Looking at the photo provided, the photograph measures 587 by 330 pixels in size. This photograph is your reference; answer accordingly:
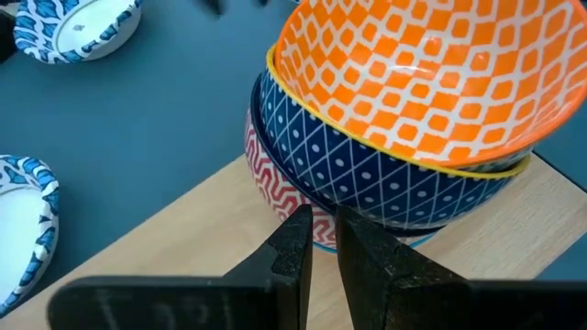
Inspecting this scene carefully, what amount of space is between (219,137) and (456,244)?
0.241 metres

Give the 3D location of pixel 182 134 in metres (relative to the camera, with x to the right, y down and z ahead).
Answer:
(-0.127, -0.036, 0.329)

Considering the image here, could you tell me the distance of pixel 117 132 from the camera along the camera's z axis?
343 mm

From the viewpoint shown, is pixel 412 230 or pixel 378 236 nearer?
pixel 378 236

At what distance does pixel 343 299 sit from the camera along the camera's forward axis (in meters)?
0.202

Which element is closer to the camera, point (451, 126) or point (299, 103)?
point (299, 103)

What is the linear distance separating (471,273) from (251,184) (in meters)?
0.168

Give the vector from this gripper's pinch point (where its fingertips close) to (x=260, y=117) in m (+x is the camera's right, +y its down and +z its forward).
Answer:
(-0.027, -0.039, 0.017)

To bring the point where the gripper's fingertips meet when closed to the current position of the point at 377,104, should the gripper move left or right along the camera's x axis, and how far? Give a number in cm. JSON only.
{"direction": "right", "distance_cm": 3.3}

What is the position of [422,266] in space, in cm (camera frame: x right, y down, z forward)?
(2.6, 2.1, 6.2)

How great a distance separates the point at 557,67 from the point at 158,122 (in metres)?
0.345

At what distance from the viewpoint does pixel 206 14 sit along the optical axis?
409 mm

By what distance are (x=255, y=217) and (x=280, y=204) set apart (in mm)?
110

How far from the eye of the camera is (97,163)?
328 millimetres

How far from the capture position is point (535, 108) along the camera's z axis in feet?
0.409

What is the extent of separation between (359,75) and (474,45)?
5.9cm

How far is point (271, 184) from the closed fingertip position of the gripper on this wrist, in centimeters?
2.9

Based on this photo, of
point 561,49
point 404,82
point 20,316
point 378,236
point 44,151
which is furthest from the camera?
point 44,151

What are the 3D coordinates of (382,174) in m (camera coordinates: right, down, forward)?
(0.027, 0.003, 0.096)

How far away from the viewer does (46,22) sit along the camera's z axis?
424 millimetres

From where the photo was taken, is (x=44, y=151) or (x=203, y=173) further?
(x=44, y=151)

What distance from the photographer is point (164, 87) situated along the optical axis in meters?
0.362

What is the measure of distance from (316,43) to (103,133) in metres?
0.306

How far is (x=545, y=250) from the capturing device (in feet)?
0.625

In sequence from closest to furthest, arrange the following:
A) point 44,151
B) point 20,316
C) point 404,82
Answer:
point 404,82
point 20,316
point 44,151

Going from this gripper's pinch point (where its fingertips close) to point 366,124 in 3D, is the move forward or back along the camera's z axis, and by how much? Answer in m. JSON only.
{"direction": "forward", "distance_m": 0.048}

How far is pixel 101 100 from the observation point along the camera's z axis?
36.8cm
